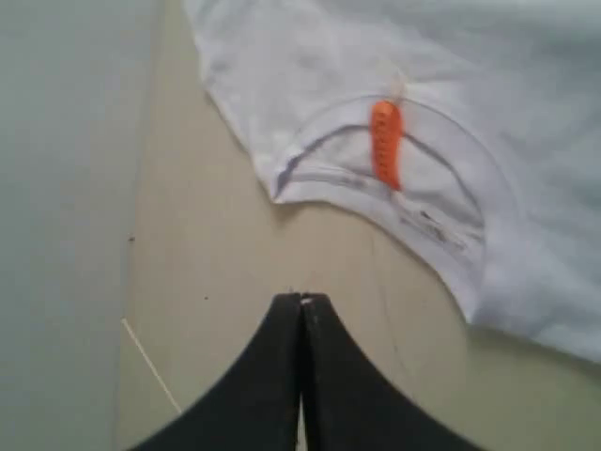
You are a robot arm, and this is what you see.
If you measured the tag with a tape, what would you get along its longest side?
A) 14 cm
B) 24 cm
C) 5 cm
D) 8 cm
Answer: C
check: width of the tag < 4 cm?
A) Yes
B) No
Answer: A
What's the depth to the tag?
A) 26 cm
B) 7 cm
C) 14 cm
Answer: A
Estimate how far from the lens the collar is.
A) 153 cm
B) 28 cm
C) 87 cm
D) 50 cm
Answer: B
